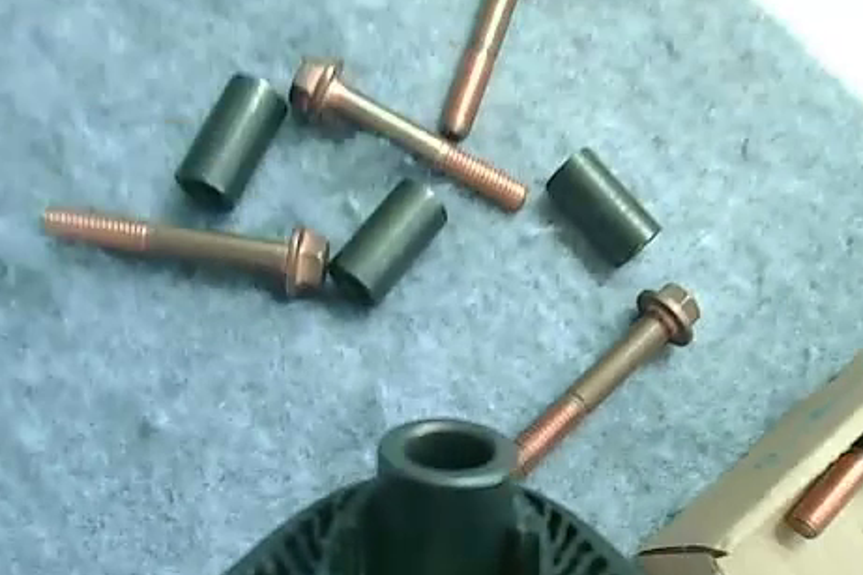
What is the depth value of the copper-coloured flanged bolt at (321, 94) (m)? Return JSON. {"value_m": 0.24}
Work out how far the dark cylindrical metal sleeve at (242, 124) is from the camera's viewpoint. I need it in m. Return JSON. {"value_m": 0.23}
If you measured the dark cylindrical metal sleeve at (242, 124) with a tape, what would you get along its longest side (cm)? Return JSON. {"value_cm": 4}
